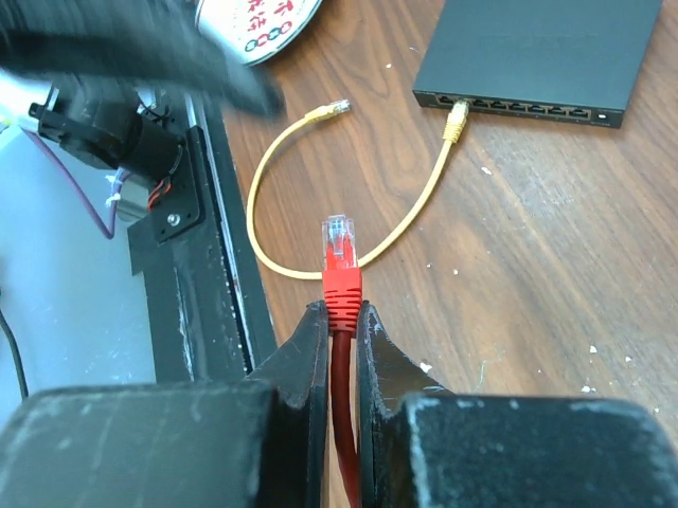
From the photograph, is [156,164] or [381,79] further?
[156,164]

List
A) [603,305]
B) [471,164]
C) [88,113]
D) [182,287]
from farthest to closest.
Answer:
[182,287], [88,113], [471,164], [603,305]

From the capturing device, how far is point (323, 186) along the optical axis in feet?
1.308

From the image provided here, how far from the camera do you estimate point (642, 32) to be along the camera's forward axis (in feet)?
0.920

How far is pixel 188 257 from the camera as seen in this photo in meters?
0.452

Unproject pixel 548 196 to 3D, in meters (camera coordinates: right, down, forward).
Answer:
(0.149, -0.048, 0.307)

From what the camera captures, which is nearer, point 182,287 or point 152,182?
point 182,287

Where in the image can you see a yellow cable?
[424, 196]

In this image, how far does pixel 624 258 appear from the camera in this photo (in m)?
0.276

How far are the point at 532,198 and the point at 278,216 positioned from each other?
0.763 ft

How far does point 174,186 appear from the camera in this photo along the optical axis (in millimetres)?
480

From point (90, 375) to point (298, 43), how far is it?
0.444 metres

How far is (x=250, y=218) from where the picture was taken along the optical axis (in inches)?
16.71

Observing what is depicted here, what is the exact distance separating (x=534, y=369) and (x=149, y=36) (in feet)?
0.946

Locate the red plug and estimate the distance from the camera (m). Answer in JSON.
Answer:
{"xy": [340, 265], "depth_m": 0.146}

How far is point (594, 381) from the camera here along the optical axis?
0.267m

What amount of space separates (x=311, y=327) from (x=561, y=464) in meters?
0.088

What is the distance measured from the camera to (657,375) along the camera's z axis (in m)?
0.254

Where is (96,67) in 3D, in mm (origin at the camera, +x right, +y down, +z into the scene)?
(-62, -48, 103)
